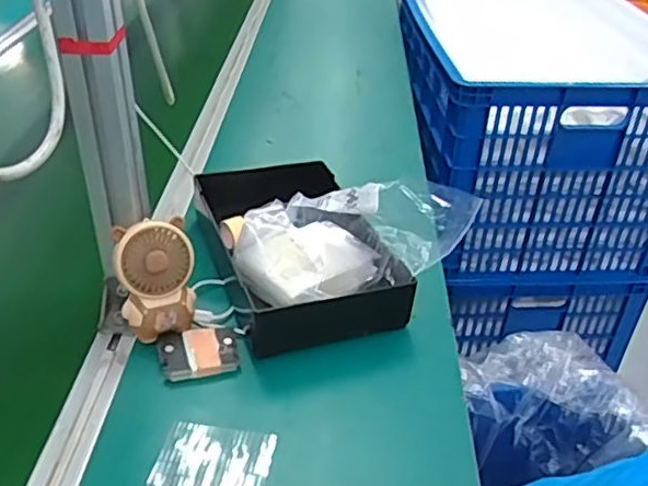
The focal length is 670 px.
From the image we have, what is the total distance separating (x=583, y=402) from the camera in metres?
0.783

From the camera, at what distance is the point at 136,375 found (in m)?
0.584

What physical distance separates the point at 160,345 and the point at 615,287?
3.173 feet

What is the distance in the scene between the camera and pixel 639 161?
1148 mm

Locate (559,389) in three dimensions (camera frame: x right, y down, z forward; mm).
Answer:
(281, 174, 796)

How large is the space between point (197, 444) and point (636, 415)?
1.681ft

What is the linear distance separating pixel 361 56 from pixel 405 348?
981 millimetres

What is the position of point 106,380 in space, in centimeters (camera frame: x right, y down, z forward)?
(-18.8, 11.9, 58.3)

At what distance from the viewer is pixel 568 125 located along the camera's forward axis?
110.0 cm

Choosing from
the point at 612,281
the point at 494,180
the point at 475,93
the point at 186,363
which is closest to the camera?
the point at 186,363

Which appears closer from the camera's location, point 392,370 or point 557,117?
point 392,370

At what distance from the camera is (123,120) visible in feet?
1.856

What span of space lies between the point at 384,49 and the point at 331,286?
3.001 feet

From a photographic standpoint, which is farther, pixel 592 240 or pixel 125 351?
pixel 592 240

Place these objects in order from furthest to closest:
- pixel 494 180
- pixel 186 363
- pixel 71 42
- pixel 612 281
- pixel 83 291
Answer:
pixel 612 281
pixel 494 180
pixel 83 291
pixel 186 363
pixel 71 42

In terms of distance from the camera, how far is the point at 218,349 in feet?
1.975

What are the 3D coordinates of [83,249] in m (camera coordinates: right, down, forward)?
(-0.260, 0.007, 0.728)

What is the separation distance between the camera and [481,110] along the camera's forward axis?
1071 mm

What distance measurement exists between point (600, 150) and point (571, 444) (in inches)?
21.83

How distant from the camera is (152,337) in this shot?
23.76 inches

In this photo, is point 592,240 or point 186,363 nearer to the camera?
point 186,363

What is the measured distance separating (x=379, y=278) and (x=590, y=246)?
727 mm

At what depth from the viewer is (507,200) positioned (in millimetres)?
1175
